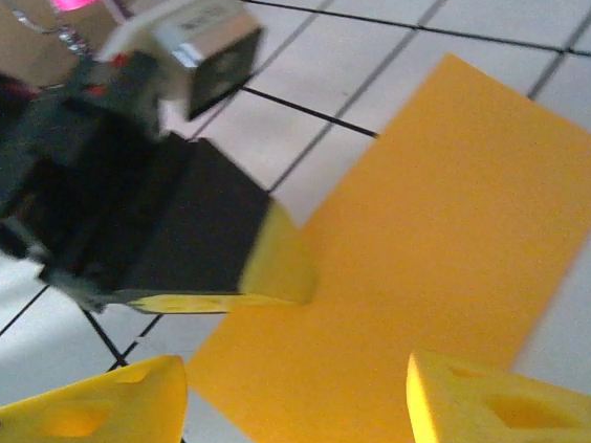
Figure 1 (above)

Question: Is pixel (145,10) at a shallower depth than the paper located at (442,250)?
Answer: no

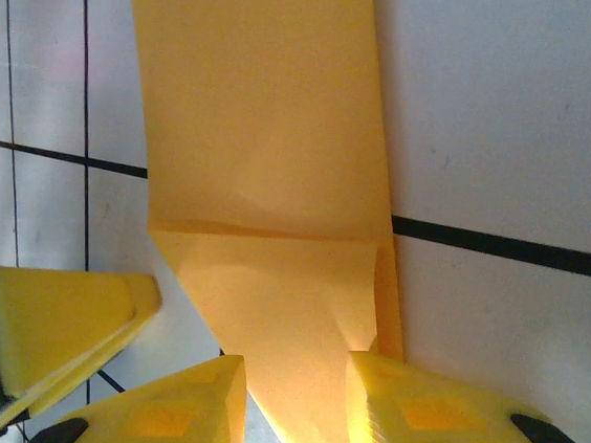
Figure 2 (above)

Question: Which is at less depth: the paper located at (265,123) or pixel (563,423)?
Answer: pixel (563,423)

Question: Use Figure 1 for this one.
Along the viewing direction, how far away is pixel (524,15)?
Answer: 10.8 inches

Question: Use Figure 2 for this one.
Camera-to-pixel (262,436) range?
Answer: 5.0 inches

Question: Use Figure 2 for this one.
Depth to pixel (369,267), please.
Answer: 3.8 inches

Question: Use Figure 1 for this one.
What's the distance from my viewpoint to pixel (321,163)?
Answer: 10.4 inches

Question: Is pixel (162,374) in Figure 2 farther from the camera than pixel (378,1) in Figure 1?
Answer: no

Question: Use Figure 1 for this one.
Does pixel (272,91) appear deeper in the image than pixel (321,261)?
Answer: yes

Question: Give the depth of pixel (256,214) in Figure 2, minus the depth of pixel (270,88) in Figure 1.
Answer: -8.1 inches

